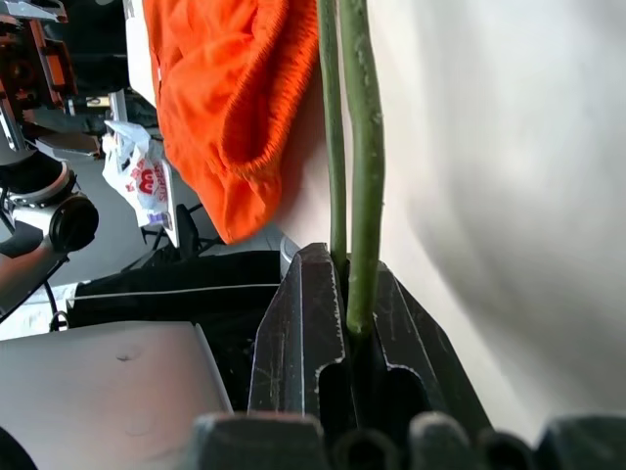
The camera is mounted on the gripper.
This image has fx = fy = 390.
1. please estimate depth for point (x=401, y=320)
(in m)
0.066 metres
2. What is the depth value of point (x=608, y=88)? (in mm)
75 millimetres
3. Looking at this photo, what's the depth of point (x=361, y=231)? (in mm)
60 millimetres
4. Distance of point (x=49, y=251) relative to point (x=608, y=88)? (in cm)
43.5 centimetres
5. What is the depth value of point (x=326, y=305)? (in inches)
2.6 inches
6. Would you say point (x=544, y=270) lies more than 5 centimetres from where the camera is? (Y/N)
Y
